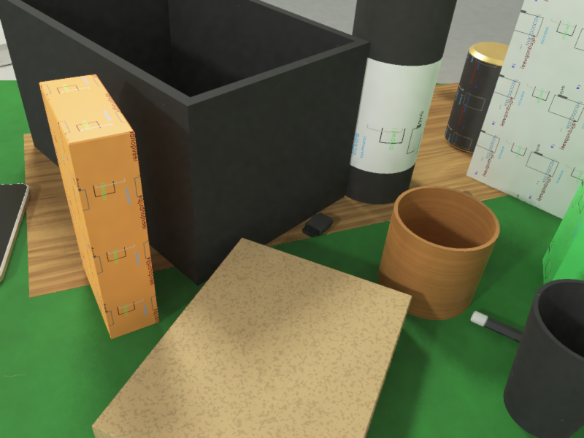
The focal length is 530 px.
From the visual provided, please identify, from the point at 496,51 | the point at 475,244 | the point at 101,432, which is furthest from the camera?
the point at 496,51

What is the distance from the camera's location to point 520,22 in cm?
51.1

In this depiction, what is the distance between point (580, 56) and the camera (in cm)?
48.9

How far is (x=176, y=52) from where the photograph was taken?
0.67m

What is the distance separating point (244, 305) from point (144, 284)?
75mm

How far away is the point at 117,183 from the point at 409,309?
0.26 metres

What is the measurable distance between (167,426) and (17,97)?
558mm

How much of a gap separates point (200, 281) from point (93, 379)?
0.385 ft

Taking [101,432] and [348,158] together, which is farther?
[348,158]

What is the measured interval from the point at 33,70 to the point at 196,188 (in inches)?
9.77

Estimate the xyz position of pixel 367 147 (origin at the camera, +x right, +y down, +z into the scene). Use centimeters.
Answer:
(7.5, -7.2, 52.7)

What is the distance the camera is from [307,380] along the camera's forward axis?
0.34m

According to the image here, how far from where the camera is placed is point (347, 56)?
17.89 inches

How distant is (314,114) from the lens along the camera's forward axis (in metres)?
0.46

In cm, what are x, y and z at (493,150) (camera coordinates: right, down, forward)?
(22.5, -7.6, 58.8)

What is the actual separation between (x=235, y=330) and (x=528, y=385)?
200mm

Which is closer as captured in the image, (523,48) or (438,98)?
(523,48)

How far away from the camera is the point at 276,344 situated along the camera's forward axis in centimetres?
36.5

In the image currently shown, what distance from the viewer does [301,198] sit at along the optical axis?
51.0 cm

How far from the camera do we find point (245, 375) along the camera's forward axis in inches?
13.55

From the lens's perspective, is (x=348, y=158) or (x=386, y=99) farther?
(x=348, y=158)

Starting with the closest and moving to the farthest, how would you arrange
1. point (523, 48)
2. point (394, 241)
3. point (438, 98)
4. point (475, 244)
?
point (394, 241) → point (475, 244) → point (523, 48) → point (438, 98)

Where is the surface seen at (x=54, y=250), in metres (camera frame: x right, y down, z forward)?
(-0.215, 0.028, 0.477)
